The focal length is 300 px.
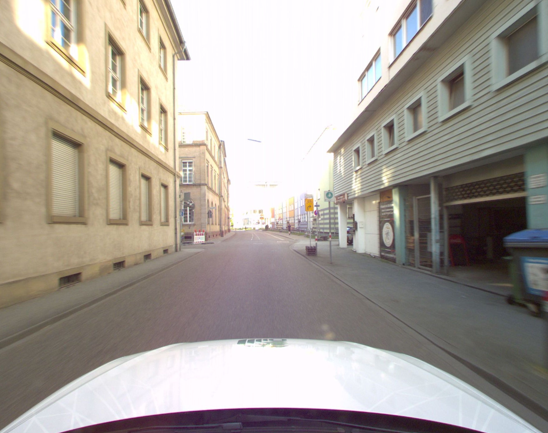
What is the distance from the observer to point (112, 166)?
1041 cm

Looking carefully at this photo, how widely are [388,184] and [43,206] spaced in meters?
11.2

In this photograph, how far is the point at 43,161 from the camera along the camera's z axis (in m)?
6.58

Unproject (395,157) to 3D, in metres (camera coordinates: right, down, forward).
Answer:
(4.43, -2.14, 11.51)

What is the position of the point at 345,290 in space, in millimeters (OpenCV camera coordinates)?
(1761, 1857, 7685)

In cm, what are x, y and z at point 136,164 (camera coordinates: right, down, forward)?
(-571, -212, 1224)

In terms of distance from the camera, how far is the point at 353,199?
16926mm

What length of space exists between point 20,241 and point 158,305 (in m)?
3.05

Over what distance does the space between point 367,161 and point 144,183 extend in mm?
10255

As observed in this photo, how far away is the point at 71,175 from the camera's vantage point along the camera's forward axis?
314 inches

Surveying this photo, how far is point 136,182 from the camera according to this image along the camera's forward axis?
12184mm

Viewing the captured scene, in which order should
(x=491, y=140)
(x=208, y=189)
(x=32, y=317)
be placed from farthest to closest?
(x=208, y=189) → (x=491, y=140) → (x=32, y=317)

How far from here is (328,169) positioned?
34.6 metres

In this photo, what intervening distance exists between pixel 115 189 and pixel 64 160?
9.98 feet

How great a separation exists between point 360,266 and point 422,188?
12.2 feet

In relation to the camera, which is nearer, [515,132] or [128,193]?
[515,132]

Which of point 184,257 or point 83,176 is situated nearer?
point 83,176

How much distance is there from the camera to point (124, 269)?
10.9 meters

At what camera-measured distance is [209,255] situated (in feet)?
57.1

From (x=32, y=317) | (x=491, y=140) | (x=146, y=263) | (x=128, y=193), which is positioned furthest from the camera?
(x=146, y=263)

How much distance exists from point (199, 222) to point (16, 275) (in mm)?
26075

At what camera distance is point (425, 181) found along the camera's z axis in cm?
1060

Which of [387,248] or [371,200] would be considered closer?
[387,248]
